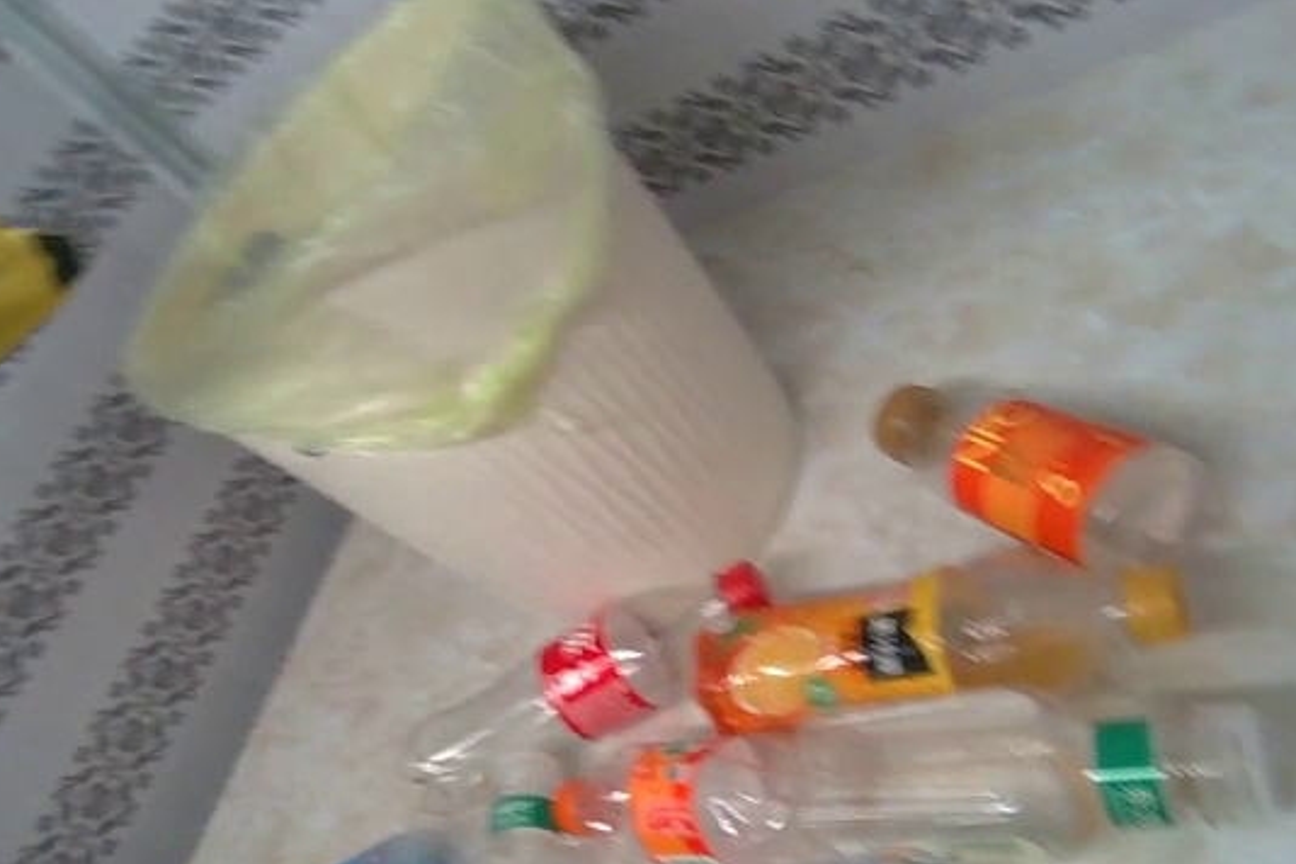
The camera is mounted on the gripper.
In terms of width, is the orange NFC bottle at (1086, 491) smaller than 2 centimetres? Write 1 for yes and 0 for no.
0

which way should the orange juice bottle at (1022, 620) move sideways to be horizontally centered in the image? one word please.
left

